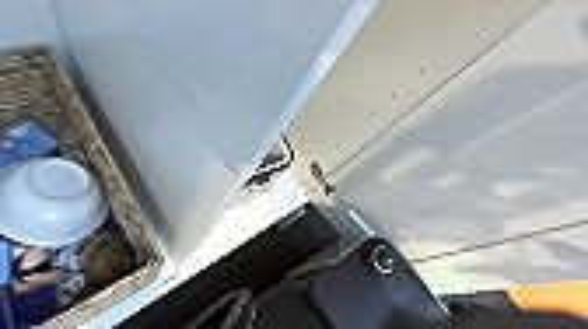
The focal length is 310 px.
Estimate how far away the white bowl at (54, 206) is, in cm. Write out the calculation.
Real size ≈ 15.0 cm
Edges: (54, 159), (54, 243)
Size in pixels = 243 − 159 = 84 px
Distance from the camera = focal length × real size / size in pixels = 310 × 15.0 / 84 = 55.4 cm
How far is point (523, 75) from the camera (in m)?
0.420
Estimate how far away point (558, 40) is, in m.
0.378
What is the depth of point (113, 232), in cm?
62.7
